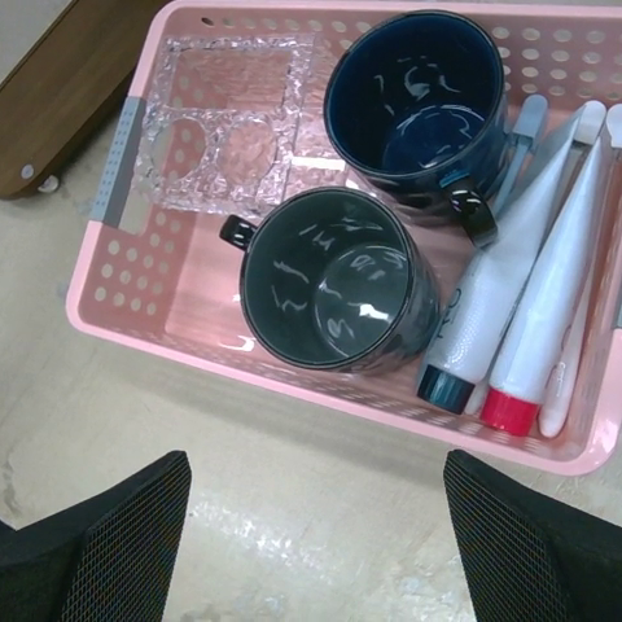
- Is the pink basket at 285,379 beyond where the jaws end up after a 51 mm advance along their pointing direction? Return JSON.
- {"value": true}
- Is the blue-grey toothbrush beyond where the jaws end up after a 330 mm advance along their pointing direction? Return JSON.
- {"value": false}
- Is the blue mug at 416,97 beyond where the jaws end up after a 130 mm advance along their pointing direction? Return JSON.
- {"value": true}
- Is the red cap at 509,414 beyond where the jaws end up after a 190 mm advance along their pointing direction? Return JSON.
- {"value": false}
- Is the dark cap at 445,389 beyond where the jaws end up after a 250 mm advance along their pointing direction? Return JSON.
- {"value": false}
- Is the dark mug at 331,277 beyond where the jaws end up after a 100 mm advance along their pointing direction? Return JSON.
- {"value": true}
- Could you work out how far sideways the hand needs to shift to line up with the dark cap at 445,389 (millimeters)? Return JSON. Use signs: + is right.
- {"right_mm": 66}
- Compute the lateral displacement of the blue-grey toothbrush from the center of the fingertips. Give it in millimeters. Return JSON. Positive means right.
- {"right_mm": 121}
